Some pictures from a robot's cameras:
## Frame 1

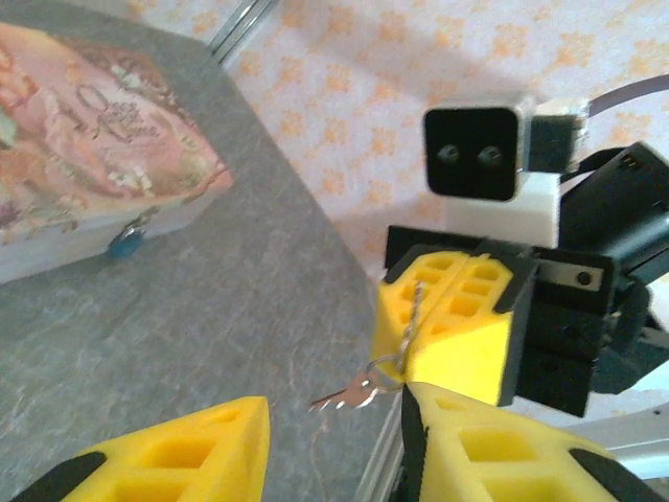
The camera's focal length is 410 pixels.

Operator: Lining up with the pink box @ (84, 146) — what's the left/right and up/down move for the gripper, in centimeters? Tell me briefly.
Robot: Adjust 19.6 centimeters to the left and 0.7 centimeters up.
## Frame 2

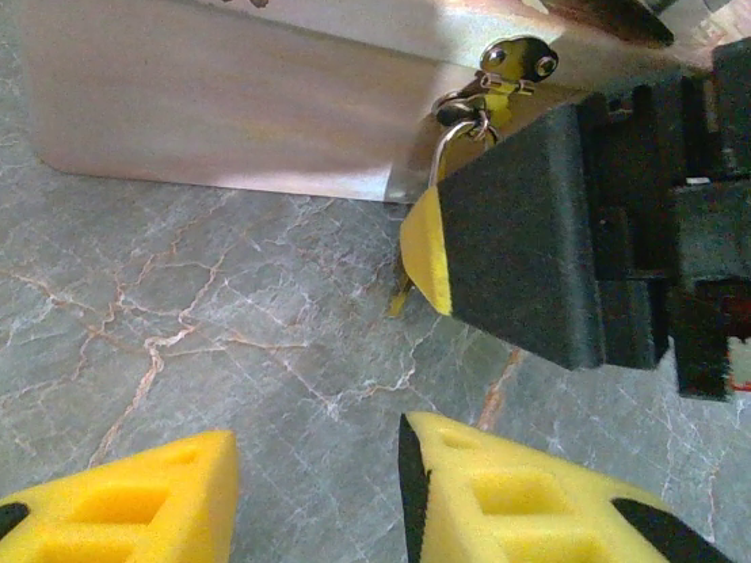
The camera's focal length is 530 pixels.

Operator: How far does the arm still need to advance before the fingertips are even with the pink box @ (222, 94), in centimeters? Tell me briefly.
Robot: Approx. 7.3 centimeters.
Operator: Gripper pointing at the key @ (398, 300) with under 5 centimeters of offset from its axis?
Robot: Yes.
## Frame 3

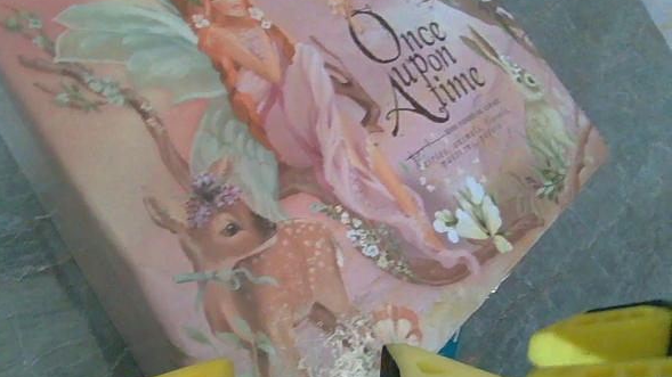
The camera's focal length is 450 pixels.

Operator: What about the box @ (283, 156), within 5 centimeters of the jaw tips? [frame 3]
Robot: No.
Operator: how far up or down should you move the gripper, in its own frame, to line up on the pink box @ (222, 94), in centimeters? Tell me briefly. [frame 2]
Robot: Jog 4.7 centimeters up.
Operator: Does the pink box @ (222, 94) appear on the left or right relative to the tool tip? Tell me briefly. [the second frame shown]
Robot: Hmm, left.
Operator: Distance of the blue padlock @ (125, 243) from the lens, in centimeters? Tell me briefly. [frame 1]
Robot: Maybe 35.4 centimeters.
